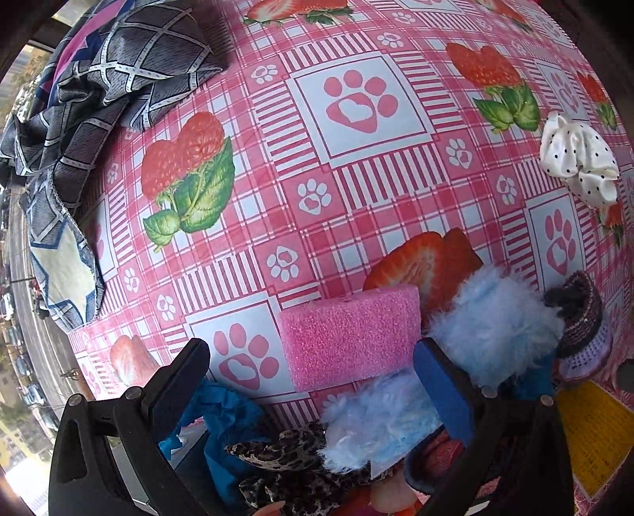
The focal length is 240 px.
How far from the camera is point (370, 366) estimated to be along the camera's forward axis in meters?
0.111

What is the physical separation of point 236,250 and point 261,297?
0.102 ft

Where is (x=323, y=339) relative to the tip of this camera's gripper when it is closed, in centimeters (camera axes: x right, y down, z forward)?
(0.6, -0.3, -1.9)

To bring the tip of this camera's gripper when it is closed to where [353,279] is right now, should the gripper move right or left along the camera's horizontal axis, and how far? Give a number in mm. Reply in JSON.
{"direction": "right", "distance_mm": 23}

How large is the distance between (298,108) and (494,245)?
14.5 centimetres

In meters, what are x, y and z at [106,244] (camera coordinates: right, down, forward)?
(-0.175, -0.023, 0.153)

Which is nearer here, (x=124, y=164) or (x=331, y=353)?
(x=331, y=353)

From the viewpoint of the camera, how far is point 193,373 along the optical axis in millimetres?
87

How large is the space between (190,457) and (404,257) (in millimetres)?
184

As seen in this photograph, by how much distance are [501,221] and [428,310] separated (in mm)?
75

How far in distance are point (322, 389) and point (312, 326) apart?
0.194 feet

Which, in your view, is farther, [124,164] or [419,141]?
[124,164]

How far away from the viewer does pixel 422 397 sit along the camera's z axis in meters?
0.093

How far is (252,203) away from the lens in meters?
0.134

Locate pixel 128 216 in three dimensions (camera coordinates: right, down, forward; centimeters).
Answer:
(-14.1, -4.3, 14.7)

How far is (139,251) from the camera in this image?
0.488 ft

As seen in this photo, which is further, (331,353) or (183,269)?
(183,269)

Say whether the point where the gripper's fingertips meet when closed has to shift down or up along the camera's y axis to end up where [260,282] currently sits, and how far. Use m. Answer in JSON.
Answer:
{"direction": "up", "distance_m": 0.028}

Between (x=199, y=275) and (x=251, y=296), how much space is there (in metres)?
0.038

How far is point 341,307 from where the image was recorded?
0.109 metres

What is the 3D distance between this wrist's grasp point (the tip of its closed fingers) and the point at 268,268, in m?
0.044

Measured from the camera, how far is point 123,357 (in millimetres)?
167

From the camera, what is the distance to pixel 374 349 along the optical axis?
0.110 metres

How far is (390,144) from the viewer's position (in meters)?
0.119

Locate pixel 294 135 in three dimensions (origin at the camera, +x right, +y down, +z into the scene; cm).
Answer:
(-1.0, -7.8, 12.6)
